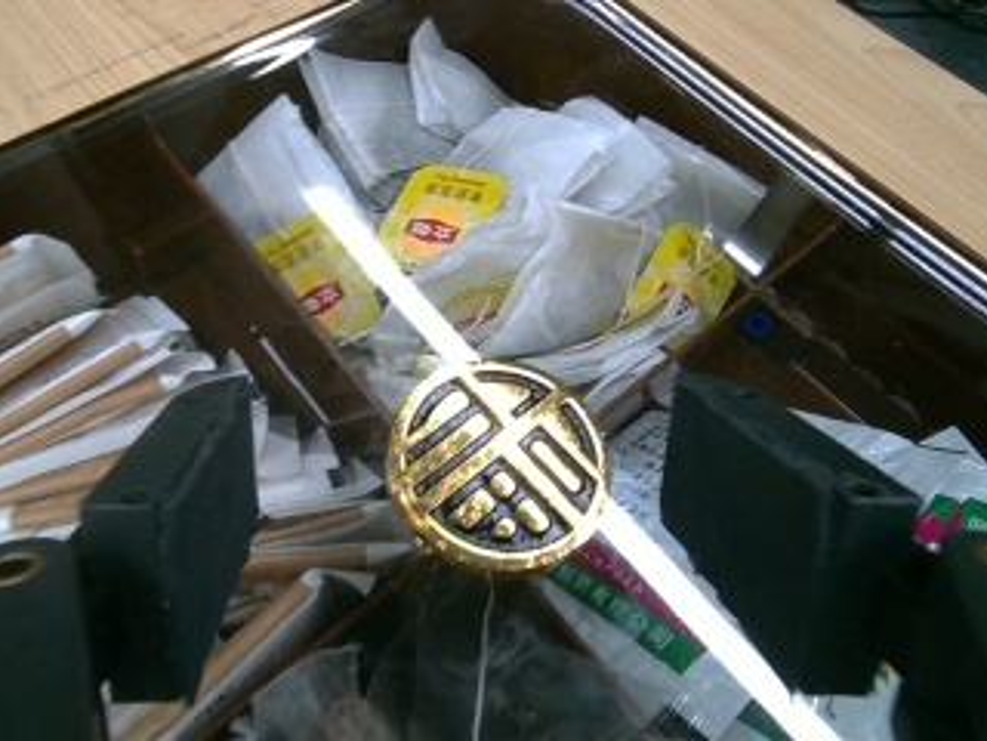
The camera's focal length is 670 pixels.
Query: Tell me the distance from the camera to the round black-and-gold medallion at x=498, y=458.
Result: 3.8 inches
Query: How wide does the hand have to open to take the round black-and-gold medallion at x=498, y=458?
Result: 1.3 inches
